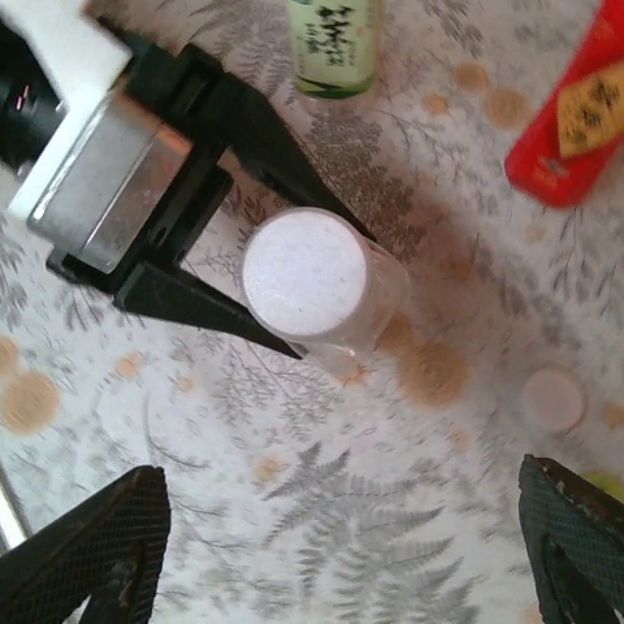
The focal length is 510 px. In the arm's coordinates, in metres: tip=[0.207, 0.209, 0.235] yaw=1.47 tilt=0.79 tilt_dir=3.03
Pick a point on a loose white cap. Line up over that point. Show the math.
Loose white cap: pixel (554, 398)
Going straight down, the gripper lands at: (336, 486)
Offset right in the picture ≈ 0.138 m
Offset up in the picture ≈ 0.052 m
Picture right, in the arm's axes = (cos(yaw), sin(yaw)) = (cos(1.47), sin(1.47)) = (0.101, 0.995)
Picture up, in the arm's axes = (-sin(yaw), cos(yaw)) = (-0.995, 0.101)
Move = offset right × picture right + offset up × picture up = 0.138 × (0.101, 0.995) + 0.052 × (-0.995, 0.101) = (-0.038, 0.143) m
Goal = tip + move = (0.207, 0.209) + (-0.038, 0.143) = (0.169, 0.352) m
Length of the move = √((-0.038)² + 0.143²) = 0.148 m
Lined up before the move (within 0.02 m)? 0.148 ≥ 0.02, so no
